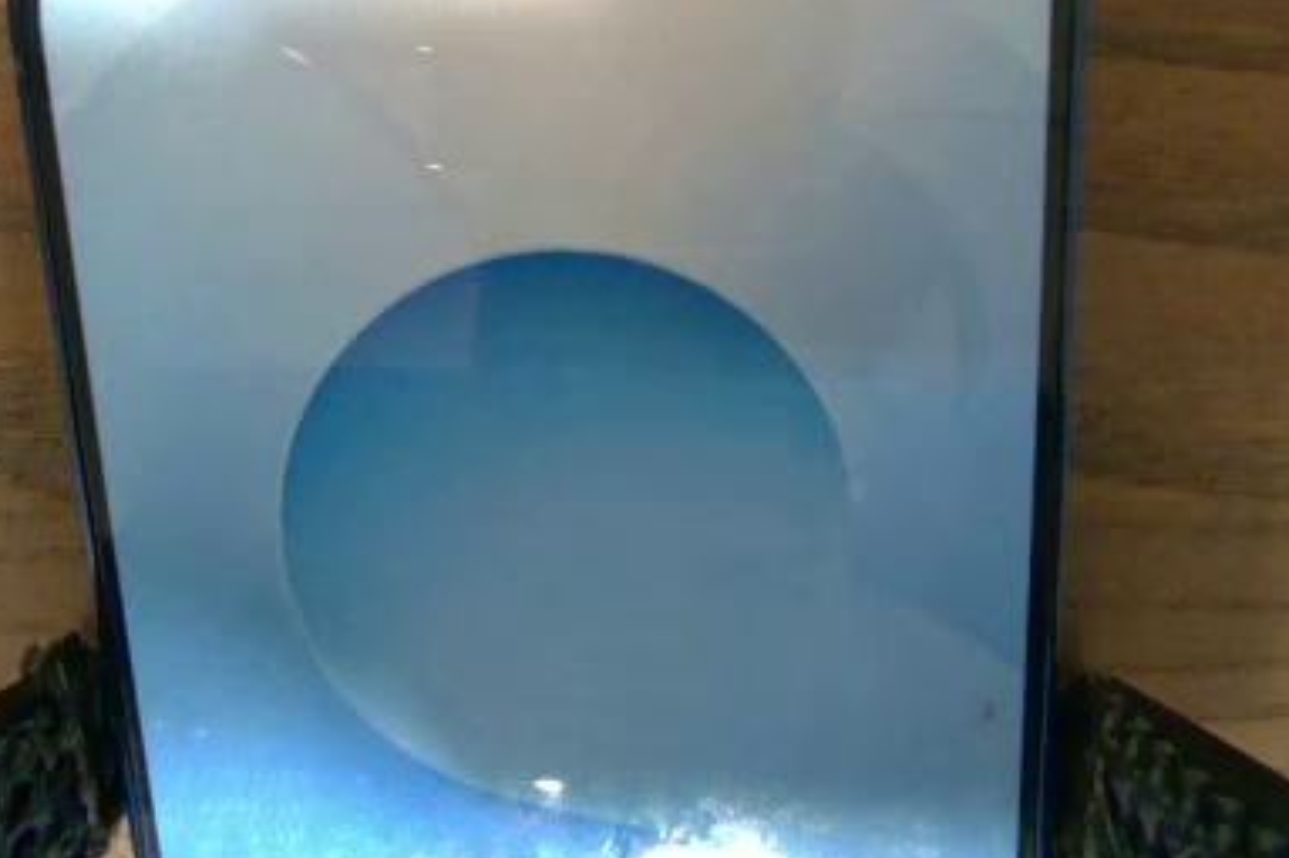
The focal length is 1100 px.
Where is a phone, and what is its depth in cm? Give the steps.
Location: (553, 136)
Edges: (70, 401), (1063, 388)
Size in pixels = √((1063 − 70)² + (401 − 388)²) = 993 px
Physical size ≈ 7.6 cm
Distance = focal length × physical size / size in pixels = 1100 × 7.6 / 993 = 8.4 cm
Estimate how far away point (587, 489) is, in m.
0.09
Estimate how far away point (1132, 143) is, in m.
0.09
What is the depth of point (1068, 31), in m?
0.08
